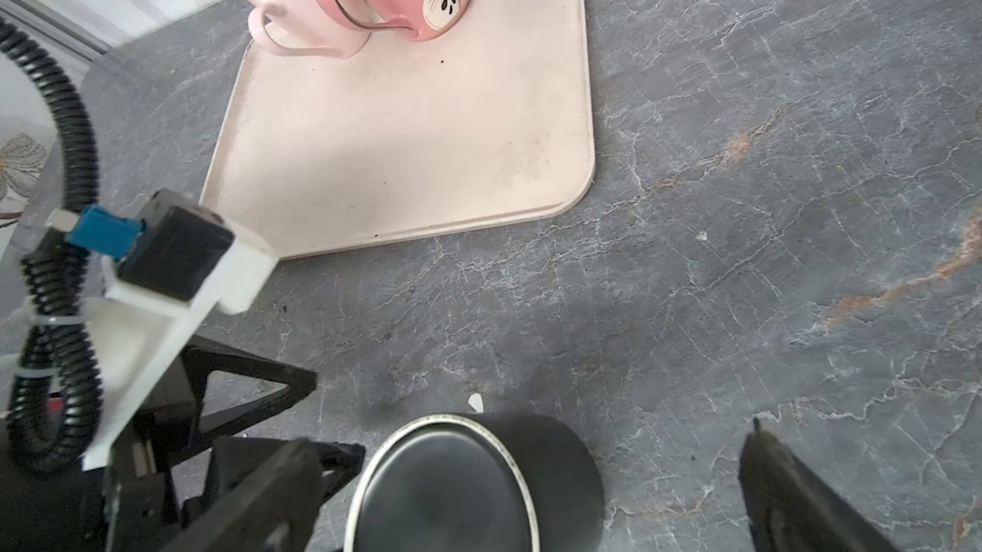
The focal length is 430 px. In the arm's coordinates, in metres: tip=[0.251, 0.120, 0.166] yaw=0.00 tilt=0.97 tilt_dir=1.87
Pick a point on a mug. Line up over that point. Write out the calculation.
Mug: pixel (468, 511)
Spot straight below the gripper: (642, 445)
Error right in the image ≈ -0.047 m
Error up in the image ≈ -0.018 m
Image right, in the arm's axes = (cos(yaw), sin(yaw)) = (cos(0.00), sin(0.00)) = (1.000, 0.000)
Image up, in the arm's axes = (-sin(yaw), cos(yaw)) = (0.000, 1.000)
Move = error right × image right + error up × image up = -0.047 × (1.000, 0.000) + (-0.018) × (0.000, 1.000) = (-0.047, -0.018) m
New position = tip + move = (0.251, 0.120) + (-0.047, -0.018) = (0.204, 0.102) m
Distance to move = √((-0.047)² + (-0.018)²) = 0.050 m
Already lined up (within 0.02 m)? 0.050 ≥ 0.02, so no
